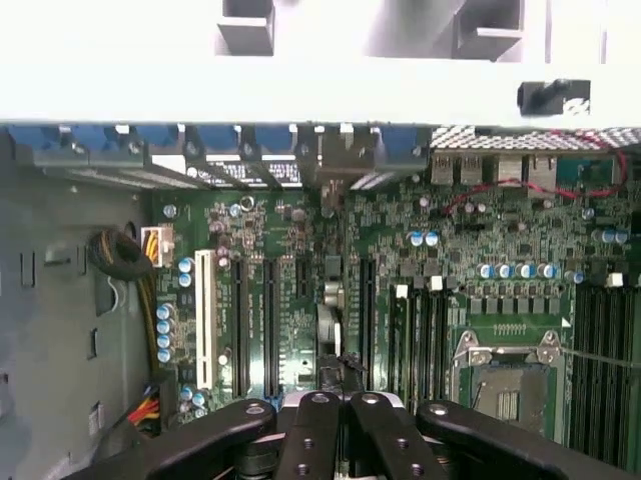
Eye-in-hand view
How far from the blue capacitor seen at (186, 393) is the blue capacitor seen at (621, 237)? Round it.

30 cm

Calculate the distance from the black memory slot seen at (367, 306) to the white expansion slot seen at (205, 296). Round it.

10 cm

